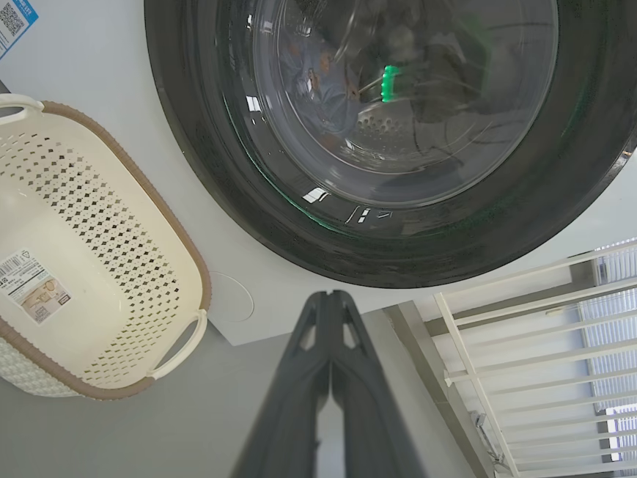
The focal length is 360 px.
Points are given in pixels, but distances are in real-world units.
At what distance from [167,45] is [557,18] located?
351 mm

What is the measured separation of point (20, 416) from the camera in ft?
1.19

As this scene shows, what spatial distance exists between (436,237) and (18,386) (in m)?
0.44

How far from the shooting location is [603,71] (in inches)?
10.99

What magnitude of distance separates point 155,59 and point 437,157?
304mm

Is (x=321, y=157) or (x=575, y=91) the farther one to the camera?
(x=321, y=157)

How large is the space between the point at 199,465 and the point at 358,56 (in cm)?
58.1

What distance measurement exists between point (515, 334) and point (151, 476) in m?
1.46

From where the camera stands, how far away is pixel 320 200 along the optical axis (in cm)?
40.2

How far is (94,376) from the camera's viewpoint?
0.39 metres

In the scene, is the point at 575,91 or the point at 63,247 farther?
the point at 63,247

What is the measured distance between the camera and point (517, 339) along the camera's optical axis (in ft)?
4.84

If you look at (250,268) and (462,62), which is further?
(250,268)

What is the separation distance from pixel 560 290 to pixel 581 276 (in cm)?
9.8

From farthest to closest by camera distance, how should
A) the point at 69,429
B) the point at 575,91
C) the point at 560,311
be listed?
the point at 560,311, the point at 69,429, the point at 575,91

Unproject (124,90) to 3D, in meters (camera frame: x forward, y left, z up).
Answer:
(0.404, 0.216, 0.165)

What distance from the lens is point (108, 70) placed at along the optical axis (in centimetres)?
39.5

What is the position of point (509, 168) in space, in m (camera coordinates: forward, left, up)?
(0.339, -0.187, 0.069)

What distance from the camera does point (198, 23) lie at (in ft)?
1.06

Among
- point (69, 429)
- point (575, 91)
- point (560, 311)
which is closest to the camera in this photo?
point (575, 91)

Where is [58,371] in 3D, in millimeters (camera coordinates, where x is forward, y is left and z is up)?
(290, 207, -106)

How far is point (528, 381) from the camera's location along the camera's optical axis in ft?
5.07

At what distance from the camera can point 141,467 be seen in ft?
1.47
